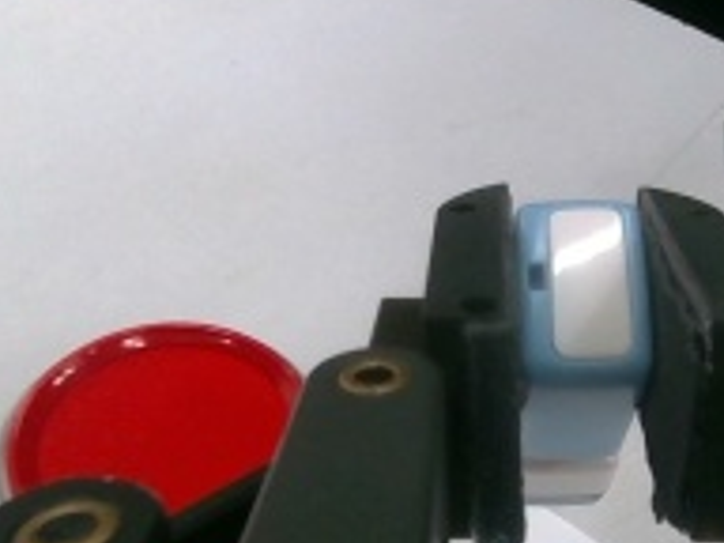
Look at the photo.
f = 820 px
closer to camera: the surface at <239, 371> or the surface at <601, 435>? The surface at <601, 435>.
closer to camera: the small light-blue block located at <582, 322> or the surface at <567, 156>? The small light-blue block located at <582, 322>.
closer to camera: the surface at <88, 103> or the surface at <367, 47>? The surface at <88, 103>.
closer to camera: the surface at <348, 201> or the surface at <627, 88>? The surface at <348, 201>.
